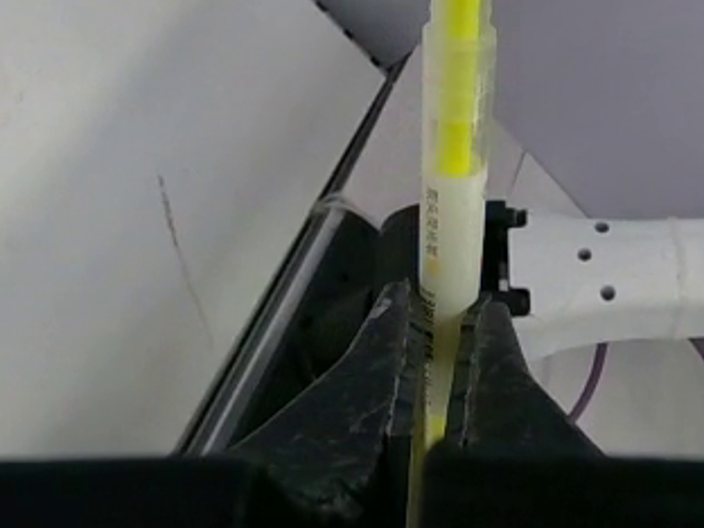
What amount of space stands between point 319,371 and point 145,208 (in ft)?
0.42

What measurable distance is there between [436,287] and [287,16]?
20.50 inches

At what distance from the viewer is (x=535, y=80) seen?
688 millimetres

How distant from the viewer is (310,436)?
88 millimetres

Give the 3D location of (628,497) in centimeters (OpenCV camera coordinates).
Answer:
(1.0, 0.9, 3.3)

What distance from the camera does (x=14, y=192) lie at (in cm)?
44.9

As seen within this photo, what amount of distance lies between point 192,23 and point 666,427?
0.51m

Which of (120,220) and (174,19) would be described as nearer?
(120,220)

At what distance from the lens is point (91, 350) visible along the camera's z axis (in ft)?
1.46

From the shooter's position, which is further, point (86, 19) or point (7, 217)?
point (86, 19)

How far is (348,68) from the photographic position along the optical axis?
2.123 feet

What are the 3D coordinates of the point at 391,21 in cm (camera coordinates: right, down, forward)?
(3.2, -19.1, 69.3)

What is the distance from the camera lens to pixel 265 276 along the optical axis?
0.53 m

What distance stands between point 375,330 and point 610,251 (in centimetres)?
30.4

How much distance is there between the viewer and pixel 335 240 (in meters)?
0.56

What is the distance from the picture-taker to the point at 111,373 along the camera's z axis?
17.58 inches

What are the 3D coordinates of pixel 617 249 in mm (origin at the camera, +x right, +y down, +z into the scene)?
(125, -7, 404)

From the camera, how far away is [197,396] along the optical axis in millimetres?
473

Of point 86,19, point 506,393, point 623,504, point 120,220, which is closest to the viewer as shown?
point 623,504

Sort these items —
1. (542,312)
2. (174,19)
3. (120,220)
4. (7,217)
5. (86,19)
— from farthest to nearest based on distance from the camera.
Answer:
(174,19), (86,19), (120,220), (7,217), (542,312)

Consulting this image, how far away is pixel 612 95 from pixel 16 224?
1.458 feet

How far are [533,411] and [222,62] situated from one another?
0.51 metres
